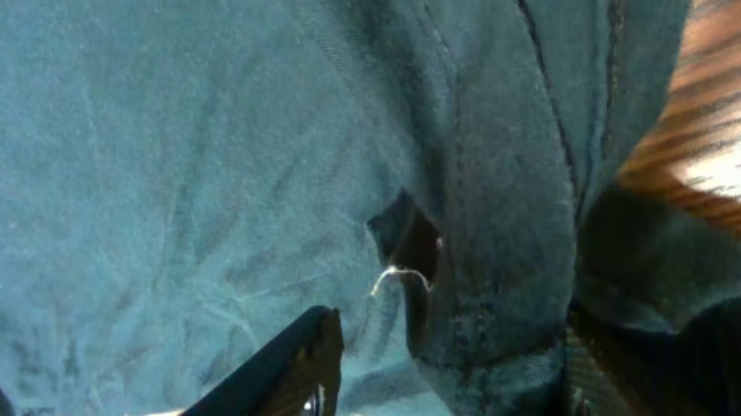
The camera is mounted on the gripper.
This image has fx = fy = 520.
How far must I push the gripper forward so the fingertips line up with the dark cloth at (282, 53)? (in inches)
1.5 in
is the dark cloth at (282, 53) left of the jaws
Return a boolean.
True
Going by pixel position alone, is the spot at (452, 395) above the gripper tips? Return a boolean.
False
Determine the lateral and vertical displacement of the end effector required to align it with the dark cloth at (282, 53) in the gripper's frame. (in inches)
Left: 1.4 in, then up: 1.7 in
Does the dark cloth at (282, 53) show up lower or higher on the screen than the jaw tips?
Higher
